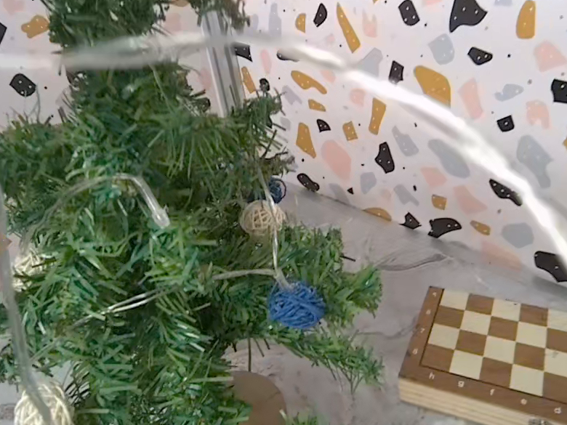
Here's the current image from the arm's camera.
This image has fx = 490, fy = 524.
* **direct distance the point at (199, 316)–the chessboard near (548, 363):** 31.4 cm.
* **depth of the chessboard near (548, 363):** 41.3 cm.
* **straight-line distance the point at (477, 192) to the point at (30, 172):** 48.7 cm.
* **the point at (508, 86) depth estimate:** 49.3 cm.
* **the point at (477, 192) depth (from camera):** 57.9 cm.
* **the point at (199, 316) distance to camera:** 29.5 cm.
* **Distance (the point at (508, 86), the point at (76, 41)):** 42.1 cm.
